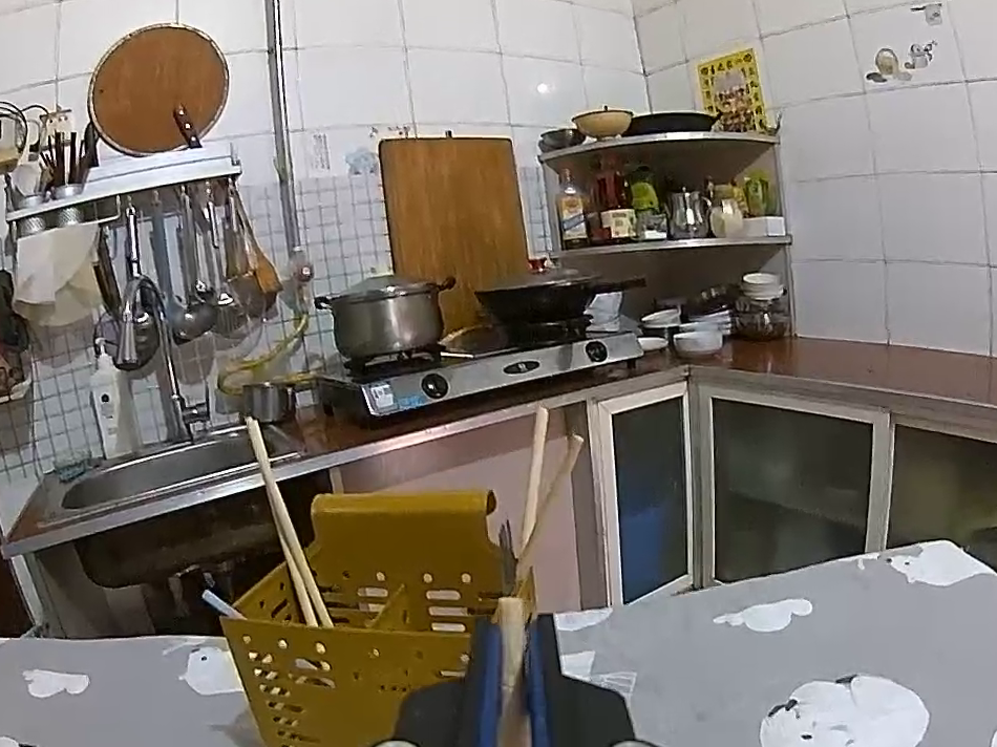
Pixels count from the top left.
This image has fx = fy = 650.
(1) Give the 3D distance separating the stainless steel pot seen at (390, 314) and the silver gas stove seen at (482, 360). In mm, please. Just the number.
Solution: 217
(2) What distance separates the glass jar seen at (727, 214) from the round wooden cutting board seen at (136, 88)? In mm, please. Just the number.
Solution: 1662
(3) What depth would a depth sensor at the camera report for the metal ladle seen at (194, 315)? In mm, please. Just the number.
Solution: 1348
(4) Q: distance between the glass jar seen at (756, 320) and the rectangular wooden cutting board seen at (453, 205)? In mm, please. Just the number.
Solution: 961
